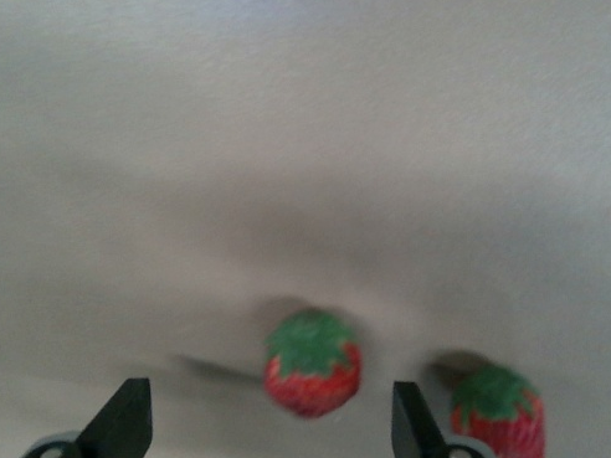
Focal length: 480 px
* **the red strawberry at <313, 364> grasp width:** 2.9 cm
